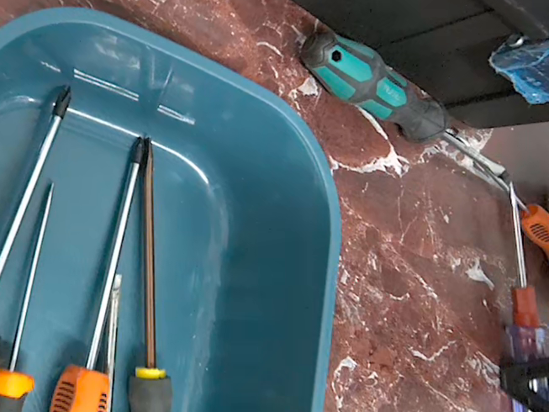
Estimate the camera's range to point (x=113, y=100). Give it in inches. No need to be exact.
9
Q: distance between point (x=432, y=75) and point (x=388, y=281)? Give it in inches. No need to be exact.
5
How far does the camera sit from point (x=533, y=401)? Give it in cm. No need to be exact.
41
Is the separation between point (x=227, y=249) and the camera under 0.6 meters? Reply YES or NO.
YES
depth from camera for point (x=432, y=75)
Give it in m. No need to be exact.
0.38
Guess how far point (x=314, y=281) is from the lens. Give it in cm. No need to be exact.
25
